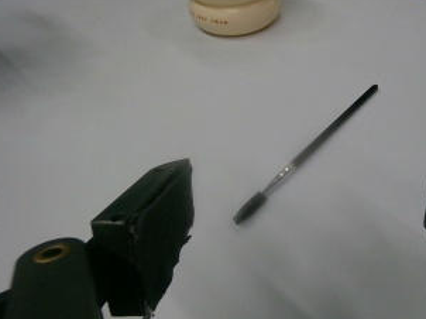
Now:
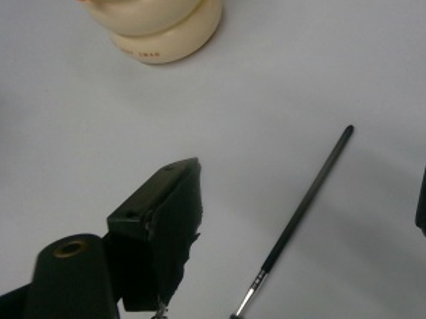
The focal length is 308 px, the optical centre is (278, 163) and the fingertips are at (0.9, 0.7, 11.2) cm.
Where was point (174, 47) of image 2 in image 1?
[238, 22]
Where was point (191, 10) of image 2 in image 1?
out of view
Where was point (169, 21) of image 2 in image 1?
out of view
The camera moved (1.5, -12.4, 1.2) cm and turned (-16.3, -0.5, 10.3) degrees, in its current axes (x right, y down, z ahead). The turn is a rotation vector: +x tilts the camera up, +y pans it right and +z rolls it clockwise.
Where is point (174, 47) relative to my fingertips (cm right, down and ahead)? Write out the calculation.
Match in image 1: (238, 22)
Lens distortion: small
Corrected for the turn = (238, 22) rotated by (16.3, 0.5, -10.3) degrees = (195, -91)
Disparity in y = -91 − 47 = -138 px
Pixels from centre = -91 − 163 = -254 px
Depth = (focal length × move down − pixels from centre × move ahead) / disparity = (308 × (-12.4) − (-254) × 1.2) / (-138) = (-3819.2 − (-304.8)) / (-138) = -3514.4 / (-138) = 25.5 cm
Right of the camera = (x − centre x) × depth / focal length = (174 − 278) × 25.5 / 308 = -8.6 cm
Down from the camera = (y − centre y) × depth / focal length = (47 − 163) × 25.5 / 308 = -9.6 cm
Offset = (right, down, depth) − fingertips = (-8.6, -9.6, 25.5) − (0.9, 0.7, 11.2) = (-9.5, -10.3, 14.3) cm
Would the fingertips close on that exact spot? no
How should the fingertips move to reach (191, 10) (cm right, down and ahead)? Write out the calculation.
Match in image 1: out of view, so can't triangulate
Estimated depth ≈ 23.3 cm
Right of the camera ≈ -6.7 cm
Down from the camera ≈ -11.7 cm
Offset = (right, down, depth) − fingertips = (-6.7, -11.7, 23.3) − (0.9, 0.7, 11.2) = (-7.6, -12.4, 12.1) cm
Would the fingertips close on that exact spot? no
